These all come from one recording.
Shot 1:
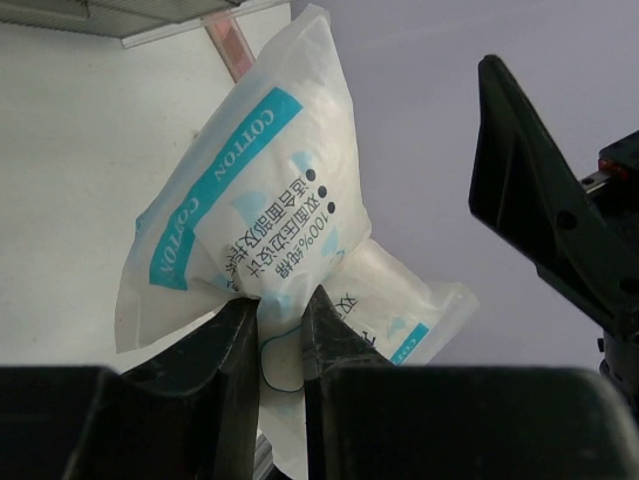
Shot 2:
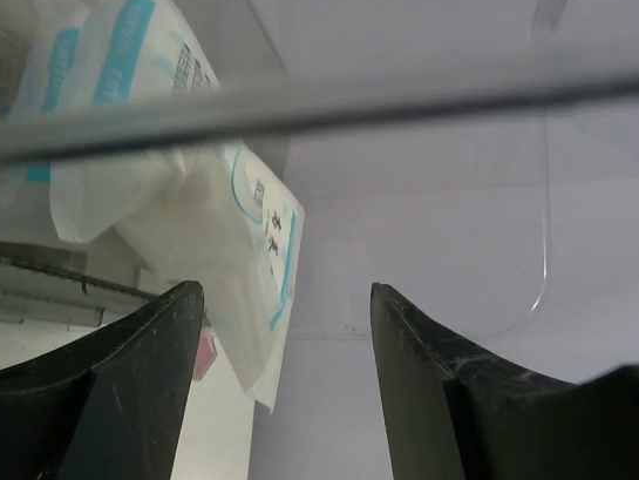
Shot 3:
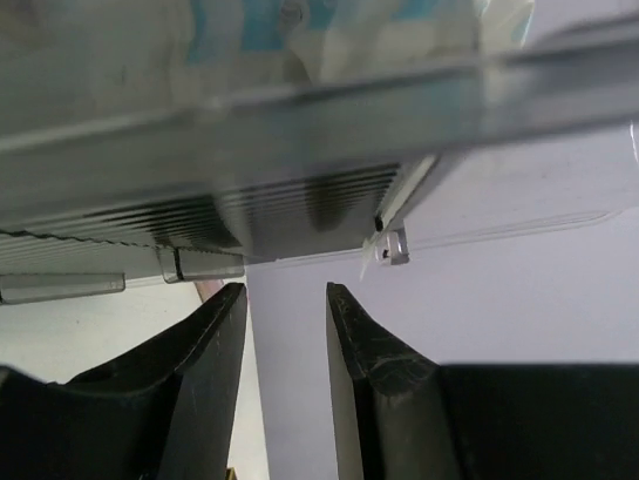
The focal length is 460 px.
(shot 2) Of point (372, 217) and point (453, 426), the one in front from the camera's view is point (453, 426).
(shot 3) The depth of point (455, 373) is 0.034 metres.
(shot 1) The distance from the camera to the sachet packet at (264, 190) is 0.116 metres.
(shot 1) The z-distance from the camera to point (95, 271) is 0.306 metres.
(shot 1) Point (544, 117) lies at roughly 0.645 metres from the camera.
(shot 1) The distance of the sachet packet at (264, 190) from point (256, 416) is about 0.056 metres.
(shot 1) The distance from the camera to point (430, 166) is 0.705 metres.
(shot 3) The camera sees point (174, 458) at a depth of 0.064 metres.
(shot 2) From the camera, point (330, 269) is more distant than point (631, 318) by 0.135 metres.
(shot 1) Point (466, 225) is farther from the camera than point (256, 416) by 0.591 metres.
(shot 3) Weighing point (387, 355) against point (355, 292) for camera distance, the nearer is point (387, 355).
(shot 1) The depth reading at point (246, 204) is 0.115 metres.
